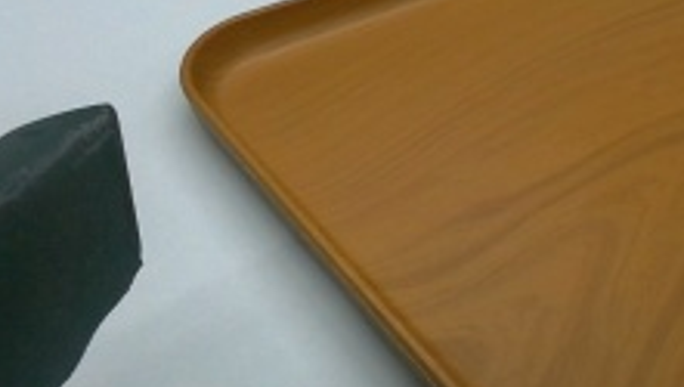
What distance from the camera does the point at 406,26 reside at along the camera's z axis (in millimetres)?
238

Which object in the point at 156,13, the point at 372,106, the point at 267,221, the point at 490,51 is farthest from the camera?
the point at 156,13

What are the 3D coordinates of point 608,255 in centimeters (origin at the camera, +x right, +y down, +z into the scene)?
(6.5, 1.5, 15.8)

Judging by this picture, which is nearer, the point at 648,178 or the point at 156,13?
the point at 648,178

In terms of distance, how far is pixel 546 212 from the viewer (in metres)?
0.169

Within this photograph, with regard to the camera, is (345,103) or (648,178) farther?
(345,103)

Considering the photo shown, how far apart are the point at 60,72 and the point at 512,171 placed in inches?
5.84

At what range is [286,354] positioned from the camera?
0.145 metres

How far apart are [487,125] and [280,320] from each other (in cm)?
8.6

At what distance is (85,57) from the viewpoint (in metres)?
0.234

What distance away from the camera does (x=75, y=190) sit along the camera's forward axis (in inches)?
2.92

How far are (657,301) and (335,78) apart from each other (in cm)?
11.7

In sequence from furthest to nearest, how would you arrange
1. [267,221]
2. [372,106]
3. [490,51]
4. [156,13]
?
[156,13] > [490,51] > [372,106] > [267,221]

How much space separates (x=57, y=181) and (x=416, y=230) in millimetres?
107

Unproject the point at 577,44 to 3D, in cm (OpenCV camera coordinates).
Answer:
(8.3, -5.2, 22.7)

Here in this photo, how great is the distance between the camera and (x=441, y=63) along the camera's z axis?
22.1 cm

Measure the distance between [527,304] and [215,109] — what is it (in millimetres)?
109

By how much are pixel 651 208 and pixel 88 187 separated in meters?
0.142

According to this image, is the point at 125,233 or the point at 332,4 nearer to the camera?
the point at 125,233

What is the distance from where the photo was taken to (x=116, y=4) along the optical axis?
0.852ft

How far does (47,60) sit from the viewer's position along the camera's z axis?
0.232m

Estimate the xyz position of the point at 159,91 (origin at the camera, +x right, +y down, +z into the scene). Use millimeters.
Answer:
(-57, -32, 218)

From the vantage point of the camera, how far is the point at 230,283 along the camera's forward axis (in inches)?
6.29
